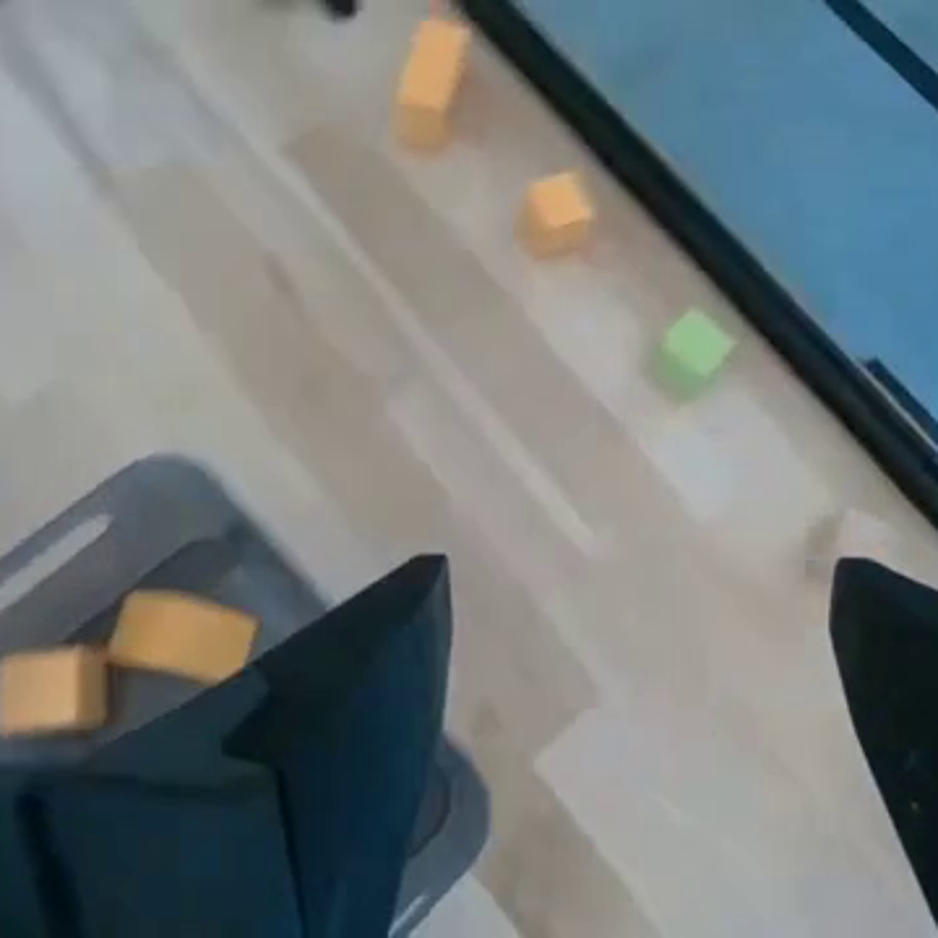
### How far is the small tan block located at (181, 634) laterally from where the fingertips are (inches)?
left: 6.7 in

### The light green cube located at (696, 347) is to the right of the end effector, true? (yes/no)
yes

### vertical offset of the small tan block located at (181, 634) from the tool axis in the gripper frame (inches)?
down: 5.4 in

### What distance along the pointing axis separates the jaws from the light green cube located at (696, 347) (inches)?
approx. 13.2 in

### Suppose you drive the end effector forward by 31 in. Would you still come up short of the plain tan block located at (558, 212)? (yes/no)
no

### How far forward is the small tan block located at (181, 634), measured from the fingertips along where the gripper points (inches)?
approx. 8.5 in

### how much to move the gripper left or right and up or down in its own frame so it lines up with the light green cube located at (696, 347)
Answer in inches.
right: 2.5 in and down: 1.5 in

